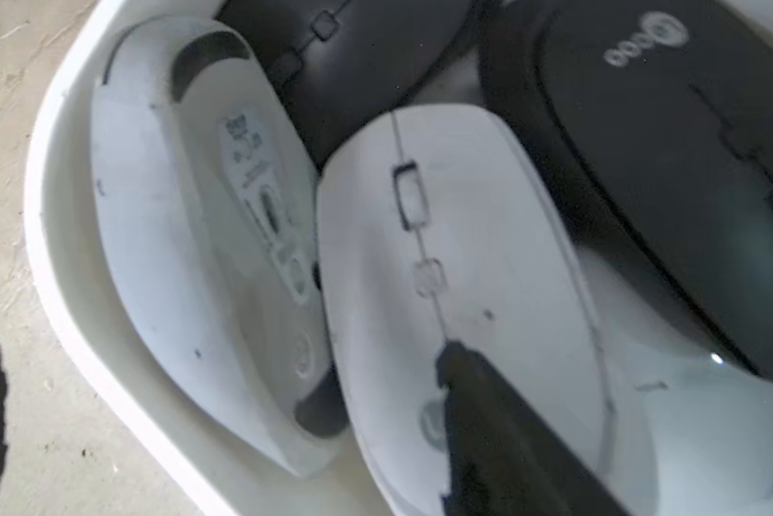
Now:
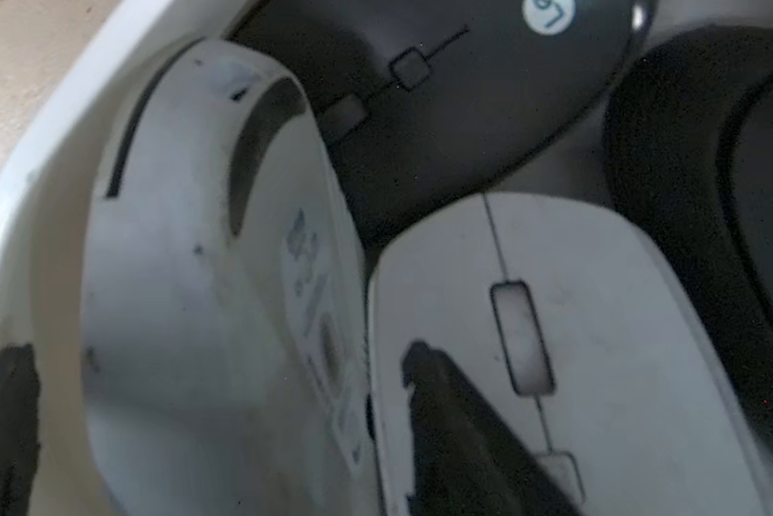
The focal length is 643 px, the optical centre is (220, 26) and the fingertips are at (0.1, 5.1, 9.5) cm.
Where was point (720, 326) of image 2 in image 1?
[547, 169]
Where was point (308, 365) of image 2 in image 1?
[245, 206]
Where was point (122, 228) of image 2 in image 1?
[110, 101]
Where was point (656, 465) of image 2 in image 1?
[498, 258]
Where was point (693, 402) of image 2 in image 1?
[524, 215]
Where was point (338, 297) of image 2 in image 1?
[283, 182]
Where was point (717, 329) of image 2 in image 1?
[546, 173]
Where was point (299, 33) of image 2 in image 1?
[252, 15]
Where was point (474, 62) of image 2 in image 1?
[367, 15]
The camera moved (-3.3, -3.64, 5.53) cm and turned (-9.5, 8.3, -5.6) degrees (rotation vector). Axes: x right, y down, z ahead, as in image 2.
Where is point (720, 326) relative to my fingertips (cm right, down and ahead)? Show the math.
Match in image 1: (547, 169)
Lens distortion: small
Without the rotation = (547, 169) rotated by (9.5, -8.3, 5.6) degrees = (422, 79)
Parallax in x = 422 - 720 = -298 px
Pixels from centre = 422 - 220 = 202 px
Depth = (focal length × move right - pixels from centre × move ahead) / parallax = (643 × (-3.3) - 202 × 5.53) / (-298) = (-2121.9 - 1117.06) / (-298) = -3238.96 / (-298) = 10.9 cm
Right of the camera ≈ 8.5 cm
Down from the camera ≈ 4.8 cm
Offset = (right, down, depth) - fingertips = (8.5, 4.8, 10.9) - (0.1, 5.1, 9.5) = (8.4, -0.3, 1.4) cm
If I closed now, would that point be between the fingertips? no
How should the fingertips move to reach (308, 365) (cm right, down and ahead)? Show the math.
Match in image 1: (245, 206)
Lens distortion: small
Without the rotation = (245, 206) rotated by (9.5, -8.3, 5.6) degrees = (140, 93)
Parallax in y = 93 - 365 = -272 px
Pixels from centre = 93 - 26 = 67 px
Depth = (focal length × move down - pixels from centre × move ahead) / parallax = (643 × (-3.64) - 67 × 5.53) / (-272) = (-2340.52 - 370.51) / (-272) = -2711.03 / (-272) = 10.0 cm
Right of the camera ≈ 1.4 cm
Down from the camera ≈ 4.9 cm
Offset = (right, down, depth) - fingertips = (1.4, 4.9, 10.0) - (0.1, 5.1, 9.5) = (1.3, -0.2, 0.5) cm
If I closed now, would that point be between the fingertips? yes
